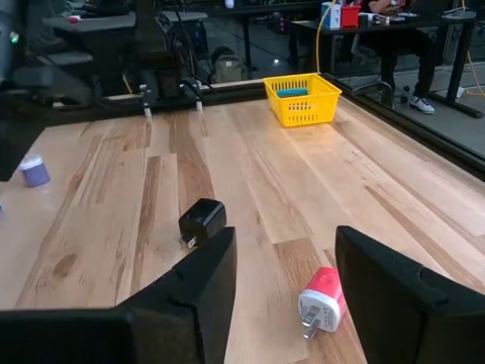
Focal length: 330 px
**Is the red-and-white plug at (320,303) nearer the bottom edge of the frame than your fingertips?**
Yep.

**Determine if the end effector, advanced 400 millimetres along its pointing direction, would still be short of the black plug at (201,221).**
Nope.

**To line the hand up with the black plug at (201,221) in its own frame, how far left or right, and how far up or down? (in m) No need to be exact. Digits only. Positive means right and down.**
-0.07, 0.09

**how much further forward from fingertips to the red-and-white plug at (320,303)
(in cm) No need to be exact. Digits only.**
8

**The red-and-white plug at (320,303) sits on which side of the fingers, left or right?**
right

